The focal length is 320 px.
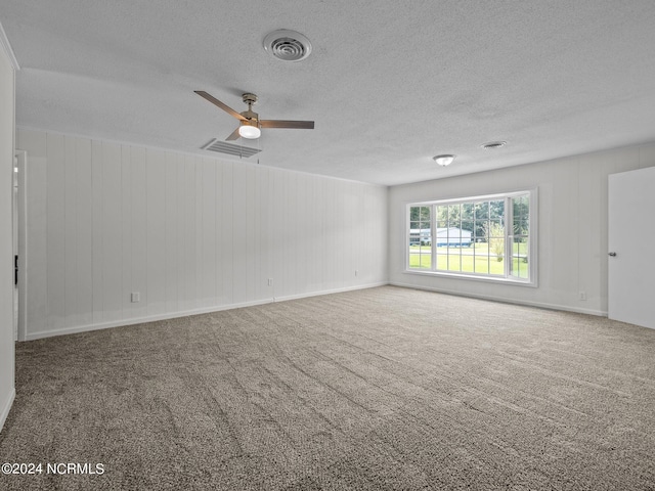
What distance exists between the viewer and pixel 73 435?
6.08 ft

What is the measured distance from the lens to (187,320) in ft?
14.6

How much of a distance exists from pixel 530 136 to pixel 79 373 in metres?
5.32

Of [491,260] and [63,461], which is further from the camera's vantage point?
[491,260]

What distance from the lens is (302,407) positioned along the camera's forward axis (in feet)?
7.11

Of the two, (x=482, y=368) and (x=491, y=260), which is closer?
(x=482, y=368)

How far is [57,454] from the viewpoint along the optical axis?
1.69 m

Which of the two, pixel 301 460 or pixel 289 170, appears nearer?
pixel 301 460

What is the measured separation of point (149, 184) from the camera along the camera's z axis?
14.6 ft

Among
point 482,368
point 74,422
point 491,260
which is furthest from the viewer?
point 491,260

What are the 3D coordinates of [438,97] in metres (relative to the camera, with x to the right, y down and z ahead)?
(0.99, -1.32, 2.85)

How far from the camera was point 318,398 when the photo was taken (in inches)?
90.0

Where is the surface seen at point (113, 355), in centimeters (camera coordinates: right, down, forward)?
(-210, 108, 313)

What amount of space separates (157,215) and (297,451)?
388 cm

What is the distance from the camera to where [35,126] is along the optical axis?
11.9ft

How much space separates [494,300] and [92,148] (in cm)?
662

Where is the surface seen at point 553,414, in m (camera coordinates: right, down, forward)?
(1.46, 1.10, 2.07)

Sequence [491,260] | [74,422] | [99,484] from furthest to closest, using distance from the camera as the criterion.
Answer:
[491,260]
[74,422]
[99,484]

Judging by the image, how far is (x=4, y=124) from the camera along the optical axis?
80.4 inches

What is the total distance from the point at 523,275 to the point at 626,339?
203 centimetres

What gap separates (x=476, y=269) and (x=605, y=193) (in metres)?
2.33

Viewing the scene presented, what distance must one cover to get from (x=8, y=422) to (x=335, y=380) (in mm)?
2114

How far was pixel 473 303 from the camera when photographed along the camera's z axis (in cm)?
552
